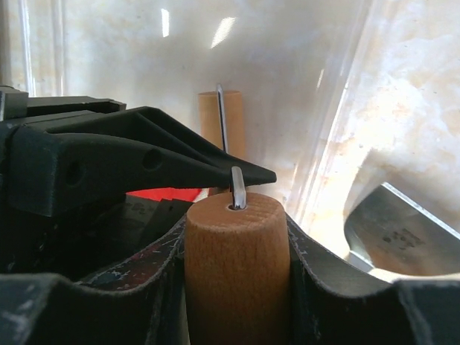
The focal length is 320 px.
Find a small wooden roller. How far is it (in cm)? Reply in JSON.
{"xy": [235, 239], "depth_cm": 8.5}
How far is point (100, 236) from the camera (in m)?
0.138
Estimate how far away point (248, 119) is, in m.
0.243
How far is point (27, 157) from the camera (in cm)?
8.2
